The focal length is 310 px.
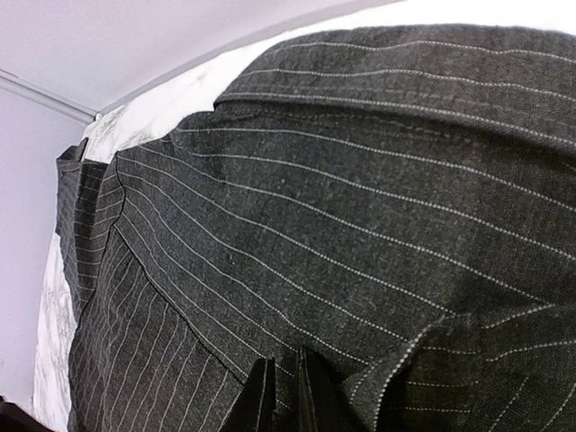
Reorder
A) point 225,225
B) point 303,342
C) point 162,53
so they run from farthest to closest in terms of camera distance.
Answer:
point 162,53 > point 225,225 > point 303,342

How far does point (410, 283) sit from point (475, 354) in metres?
0.03

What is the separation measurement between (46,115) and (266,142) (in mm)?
658

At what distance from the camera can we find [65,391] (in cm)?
27.9

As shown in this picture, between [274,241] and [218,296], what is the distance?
3.7 centimetres

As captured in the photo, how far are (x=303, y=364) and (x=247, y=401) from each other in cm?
2.4

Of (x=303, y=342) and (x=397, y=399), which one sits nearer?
(x=397, y=399)

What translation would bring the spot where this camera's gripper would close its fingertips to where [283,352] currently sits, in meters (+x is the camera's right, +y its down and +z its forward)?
(0.000, -0.003, 0.009)

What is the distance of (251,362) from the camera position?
10.9 centimetres

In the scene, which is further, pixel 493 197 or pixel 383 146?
pixel 383 146

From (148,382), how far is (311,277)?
0.413 ft

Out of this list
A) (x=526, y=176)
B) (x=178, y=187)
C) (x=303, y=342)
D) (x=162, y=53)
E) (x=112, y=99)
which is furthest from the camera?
(x=112, y=99)

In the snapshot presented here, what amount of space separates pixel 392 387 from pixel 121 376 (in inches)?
7.24

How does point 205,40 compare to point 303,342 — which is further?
point 205,40

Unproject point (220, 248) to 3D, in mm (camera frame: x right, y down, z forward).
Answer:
(-28, 16, 141)

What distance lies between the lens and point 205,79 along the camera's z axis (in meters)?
0.21

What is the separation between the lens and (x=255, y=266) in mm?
126

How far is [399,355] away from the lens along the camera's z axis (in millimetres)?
75

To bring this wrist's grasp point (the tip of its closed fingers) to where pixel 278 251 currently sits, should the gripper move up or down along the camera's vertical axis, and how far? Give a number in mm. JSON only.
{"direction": "up", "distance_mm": 37}

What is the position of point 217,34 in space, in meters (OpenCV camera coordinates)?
(-0.053, -0.149, 0.225)

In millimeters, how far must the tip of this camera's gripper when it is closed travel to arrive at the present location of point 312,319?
20

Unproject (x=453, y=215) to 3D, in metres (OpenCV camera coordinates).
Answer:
(0.052, 0.001, 0.084)

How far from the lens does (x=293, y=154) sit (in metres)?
0.13

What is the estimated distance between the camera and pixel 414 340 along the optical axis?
0.247ft

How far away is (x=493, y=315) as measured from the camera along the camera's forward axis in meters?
0.07

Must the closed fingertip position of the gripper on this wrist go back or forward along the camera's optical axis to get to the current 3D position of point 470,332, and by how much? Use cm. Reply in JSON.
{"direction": "back", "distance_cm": 2.5}

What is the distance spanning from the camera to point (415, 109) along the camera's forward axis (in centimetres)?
9.5
